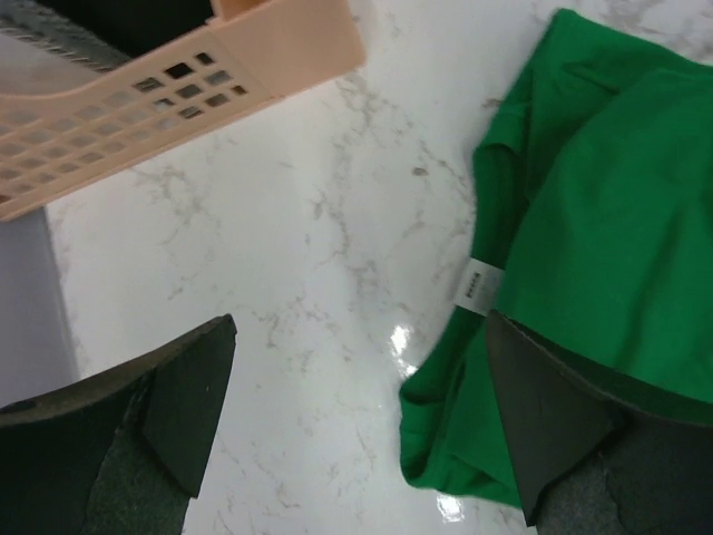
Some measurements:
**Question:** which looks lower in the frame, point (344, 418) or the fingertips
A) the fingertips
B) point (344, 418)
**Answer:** B

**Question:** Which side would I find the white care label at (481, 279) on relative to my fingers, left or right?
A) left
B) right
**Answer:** B

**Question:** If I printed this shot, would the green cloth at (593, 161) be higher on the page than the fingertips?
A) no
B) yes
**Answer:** B

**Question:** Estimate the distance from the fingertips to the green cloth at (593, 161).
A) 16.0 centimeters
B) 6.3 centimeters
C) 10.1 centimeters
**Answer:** A

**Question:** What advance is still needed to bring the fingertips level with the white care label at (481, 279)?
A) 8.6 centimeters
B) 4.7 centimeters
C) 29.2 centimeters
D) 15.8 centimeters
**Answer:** A

